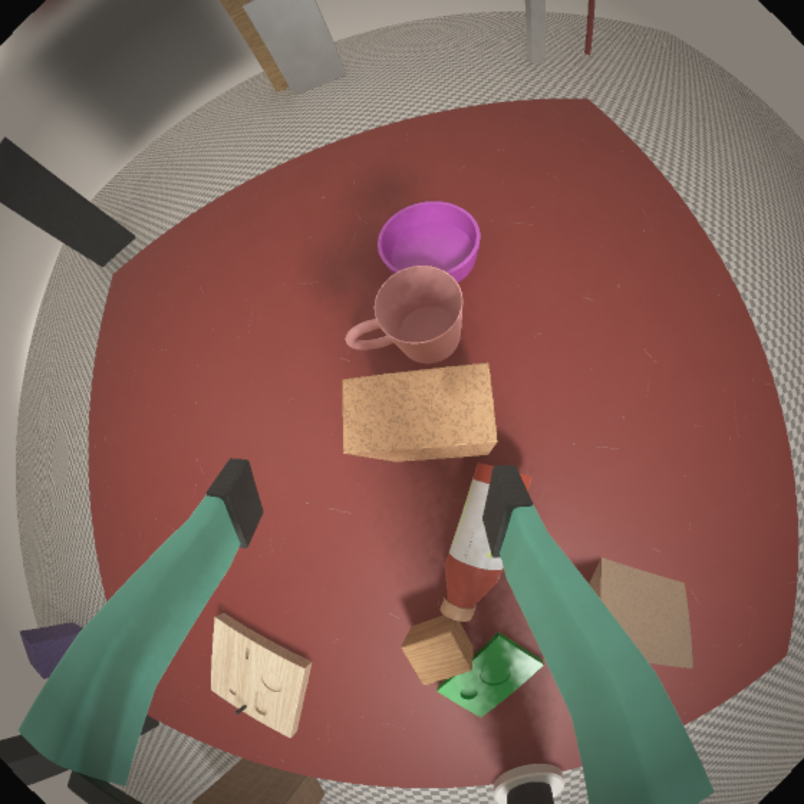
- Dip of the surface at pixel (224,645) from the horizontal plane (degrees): 0
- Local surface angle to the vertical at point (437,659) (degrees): 90
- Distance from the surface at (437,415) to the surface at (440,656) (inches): 8.6
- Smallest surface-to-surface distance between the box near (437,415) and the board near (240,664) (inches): 10.3
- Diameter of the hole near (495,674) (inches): 1.2
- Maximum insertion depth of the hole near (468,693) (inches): 0.3
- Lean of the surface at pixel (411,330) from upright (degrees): 90
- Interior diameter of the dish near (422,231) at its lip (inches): 4.2
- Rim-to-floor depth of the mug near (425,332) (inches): 2.7
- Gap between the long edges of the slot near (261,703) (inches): 0.8
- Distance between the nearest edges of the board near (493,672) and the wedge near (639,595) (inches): 2.2
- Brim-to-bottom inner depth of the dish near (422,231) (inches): 1.2
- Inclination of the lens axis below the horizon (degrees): 73
